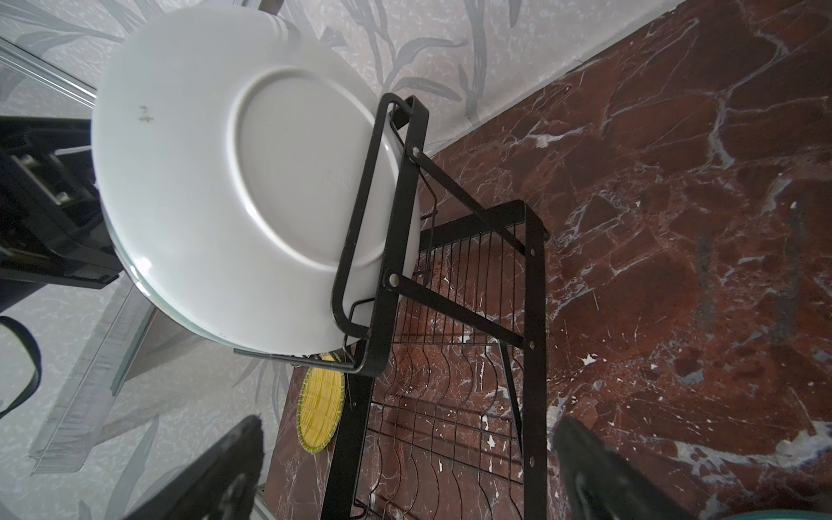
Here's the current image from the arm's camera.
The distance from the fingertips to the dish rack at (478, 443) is 31.7 centimeters.
